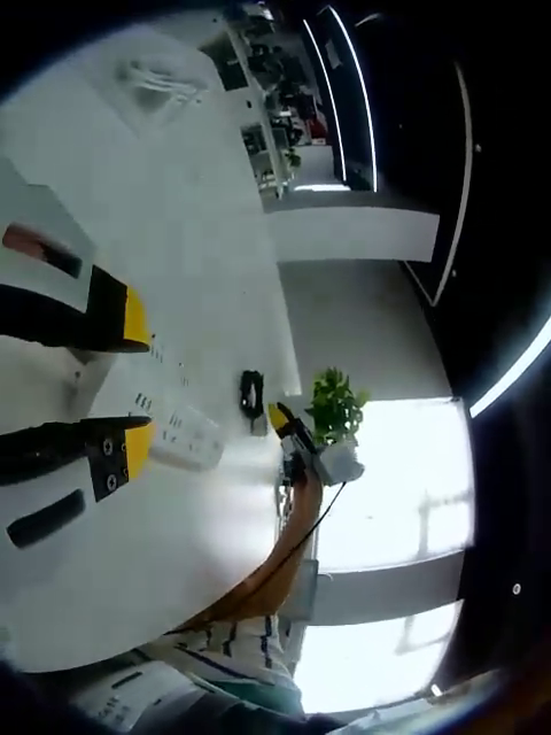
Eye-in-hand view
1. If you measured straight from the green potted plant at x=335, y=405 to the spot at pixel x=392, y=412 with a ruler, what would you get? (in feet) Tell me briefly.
About 5.7 ft, straight-line.
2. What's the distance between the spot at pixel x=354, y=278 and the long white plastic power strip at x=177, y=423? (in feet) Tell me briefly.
The distance is about 10.9 ft.
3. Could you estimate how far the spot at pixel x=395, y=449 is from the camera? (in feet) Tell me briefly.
6.9 ft or so.
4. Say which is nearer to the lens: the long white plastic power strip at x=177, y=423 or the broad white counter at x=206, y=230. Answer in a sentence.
The long white plastic power strip is the nearer one.
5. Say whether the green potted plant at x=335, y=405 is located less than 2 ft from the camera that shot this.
no
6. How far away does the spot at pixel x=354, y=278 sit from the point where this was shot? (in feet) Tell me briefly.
Looks like 9.6 ft.
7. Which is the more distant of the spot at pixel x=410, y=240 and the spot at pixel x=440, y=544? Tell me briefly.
That would be the spot at pixel x=410, y=240.
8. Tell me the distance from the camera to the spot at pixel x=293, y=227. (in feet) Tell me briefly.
The camera is 7.1 ft from the spot at pixel x=293, y=227.
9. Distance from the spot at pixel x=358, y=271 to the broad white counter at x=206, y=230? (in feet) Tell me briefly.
About 10.7 ft, straight-line.
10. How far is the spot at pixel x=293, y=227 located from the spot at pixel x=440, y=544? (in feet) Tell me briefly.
The distance is about 11.8 ft.
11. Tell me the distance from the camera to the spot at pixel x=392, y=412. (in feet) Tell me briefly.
It's roughly 7.5 ft from the lens.
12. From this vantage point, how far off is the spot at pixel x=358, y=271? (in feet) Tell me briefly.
I'd say 9.7 ft.
